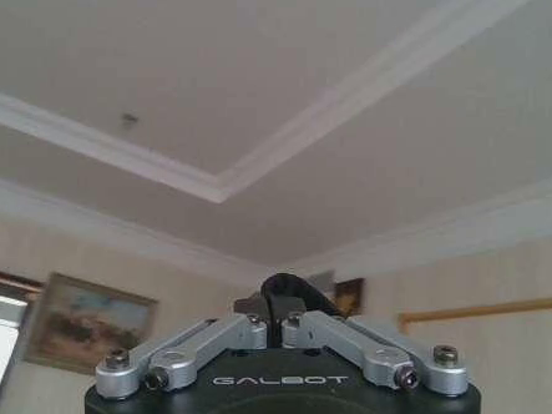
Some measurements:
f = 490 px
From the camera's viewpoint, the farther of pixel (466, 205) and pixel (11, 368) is pixel (11, 368).
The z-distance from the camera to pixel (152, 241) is 3.76 m.
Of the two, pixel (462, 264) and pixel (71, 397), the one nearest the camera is pixel (462, 264).
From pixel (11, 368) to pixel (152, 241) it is 1.28 m.
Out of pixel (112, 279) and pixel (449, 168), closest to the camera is pixel (449, 168).
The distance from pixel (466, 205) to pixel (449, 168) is 0.40 m.
